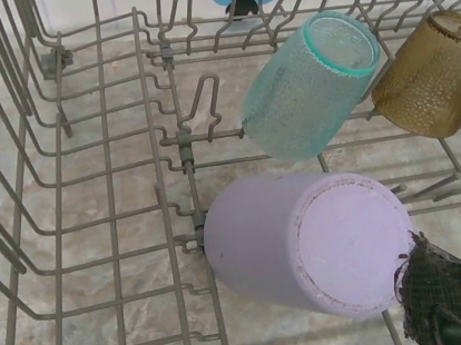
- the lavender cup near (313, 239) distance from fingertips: 103 mm.
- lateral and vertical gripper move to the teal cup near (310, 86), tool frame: 76 mm right, then 38 mm down.
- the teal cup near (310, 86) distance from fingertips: 209 mm.
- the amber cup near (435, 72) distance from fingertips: 291 mm.
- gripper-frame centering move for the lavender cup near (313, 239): 51 mm right, then 56 mm down.
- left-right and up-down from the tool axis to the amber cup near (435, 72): 178 mm right, then 42 mm down.
